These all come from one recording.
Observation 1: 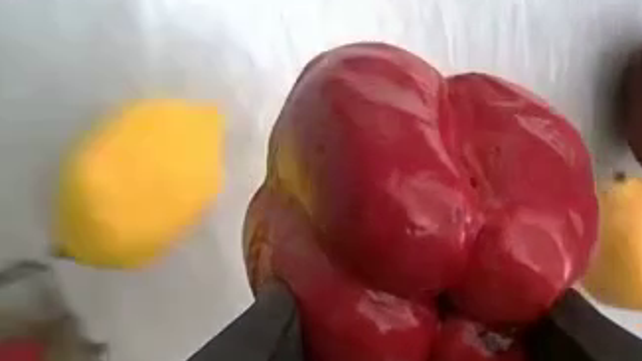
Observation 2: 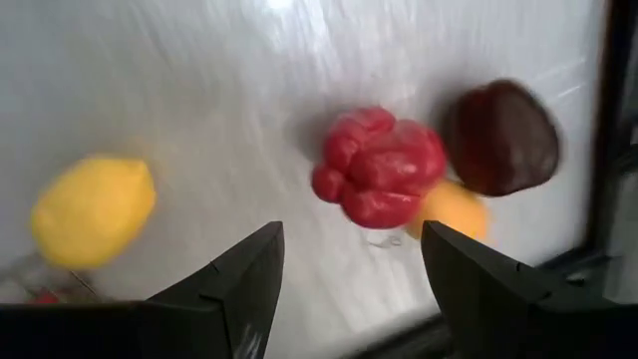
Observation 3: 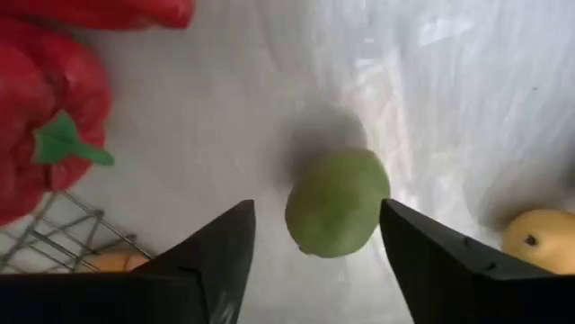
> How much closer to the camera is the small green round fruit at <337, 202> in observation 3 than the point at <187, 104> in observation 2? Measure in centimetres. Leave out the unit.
7
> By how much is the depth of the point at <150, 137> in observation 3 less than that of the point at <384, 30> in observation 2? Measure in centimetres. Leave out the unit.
6
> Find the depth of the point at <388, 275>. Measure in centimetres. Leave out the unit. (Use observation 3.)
25
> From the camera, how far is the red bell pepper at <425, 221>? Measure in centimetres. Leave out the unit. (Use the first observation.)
9
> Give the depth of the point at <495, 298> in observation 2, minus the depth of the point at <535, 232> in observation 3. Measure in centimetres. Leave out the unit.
-11
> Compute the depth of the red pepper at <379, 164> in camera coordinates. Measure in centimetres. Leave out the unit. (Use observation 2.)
18
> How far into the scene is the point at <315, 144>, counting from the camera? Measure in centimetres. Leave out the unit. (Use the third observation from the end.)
11
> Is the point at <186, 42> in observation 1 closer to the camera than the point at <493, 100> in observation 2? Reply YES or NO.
NO.
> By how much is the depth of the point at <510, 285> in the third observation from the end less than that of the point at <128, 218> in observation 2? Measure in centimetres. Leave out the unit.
8
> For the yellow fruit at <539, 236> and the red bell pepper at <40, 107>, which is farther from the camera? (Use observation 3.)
yellow fruit
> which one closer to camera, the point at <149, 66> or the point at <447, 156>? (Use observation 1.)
point at <447, 156>
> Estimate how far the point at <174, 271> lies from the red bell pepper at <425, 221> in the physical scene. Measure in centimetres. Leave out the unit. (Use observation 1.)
21
